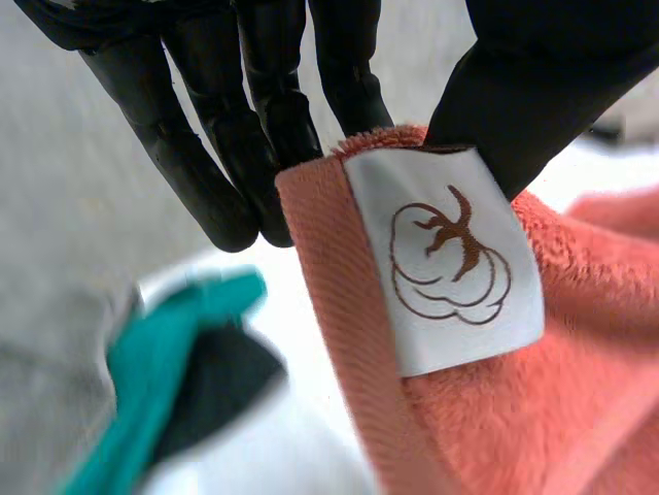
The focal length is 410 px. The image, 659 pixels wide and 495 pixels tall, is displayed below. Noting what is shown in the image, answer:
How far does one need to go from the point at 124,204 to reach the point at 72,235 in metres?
0.09

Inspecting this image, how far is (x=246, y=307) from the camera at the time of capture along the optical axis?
0.40m

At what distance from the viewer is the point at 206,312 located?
388 millimetres

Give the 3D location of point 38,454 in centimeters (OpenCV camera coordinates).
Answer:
(-21.4, 14.9, 29.4)

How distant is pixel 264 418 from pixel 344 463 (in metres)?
0.08

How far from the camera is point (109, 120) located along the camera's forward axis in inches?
21.99

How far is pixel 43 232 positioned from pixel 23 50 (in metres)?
0.24

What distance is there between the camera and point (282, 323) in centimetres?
40.0

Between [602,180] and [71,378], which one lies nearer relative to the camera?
[71,378]

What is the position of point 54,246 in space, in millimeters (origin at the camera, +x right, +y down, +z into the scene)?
(-405, -6, 587)

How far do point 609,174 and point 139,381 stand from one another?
0.60 m

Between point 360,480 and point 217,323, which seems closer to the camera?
point 360,480

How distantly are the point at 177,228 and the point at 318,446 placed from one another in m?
0.46

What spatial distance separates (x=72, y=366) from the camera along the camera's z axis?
34.1cm

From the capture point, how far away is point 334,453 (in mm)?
305

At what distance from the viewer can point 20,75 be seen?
50.1cm

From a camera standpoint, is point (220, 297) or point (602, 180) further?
point (602, 180)

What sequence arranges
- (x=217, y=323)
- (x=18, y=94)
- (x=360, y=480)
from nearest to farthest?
(x=360, y=480)
(x=217, y=323)
(x=18, y=94)

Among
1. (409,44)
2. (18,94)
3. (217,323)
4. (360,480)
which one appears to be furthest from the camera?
(409,44)

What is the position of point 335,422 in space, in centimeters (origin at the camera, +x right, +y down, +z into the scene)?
(0.4, 13.7, 32.3)

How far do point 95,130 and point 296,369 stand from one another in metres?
0.45

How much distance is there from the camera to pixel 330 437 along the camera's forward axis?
1.033ft

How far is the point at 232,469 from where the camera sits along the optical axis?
0.31m
